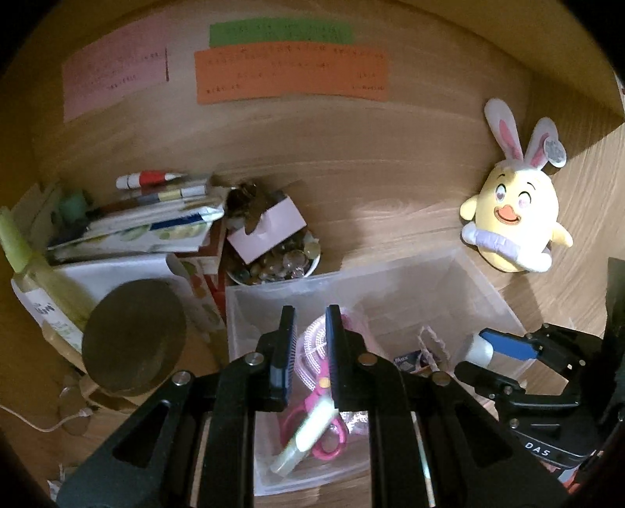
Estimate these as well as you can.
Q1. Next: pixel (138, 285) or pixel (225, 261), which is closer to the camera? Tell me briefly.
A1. Pixel (138, 285) is in front.

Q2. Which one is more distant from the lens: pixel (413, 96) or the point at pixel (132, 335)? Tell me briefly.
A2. Pixel (413, 96) is further.

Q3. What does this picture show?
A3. A black gripper is positioned over a clear plastic bin holding scissors and other small items on a wooden surface, with a plush toy, a cluttered pile of stationery and some colored paper notes around it.

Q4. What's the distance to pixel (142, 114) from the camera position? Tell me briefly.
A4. I'd say 7 in.

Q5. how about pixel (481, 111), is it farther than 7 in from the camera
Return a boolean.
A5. True

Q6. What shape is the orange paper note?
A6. A long rectangle

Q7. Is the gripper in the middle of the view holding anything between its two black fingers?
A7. It doesn't appear to be holding anything; its fingers are apart above the items in the bin.

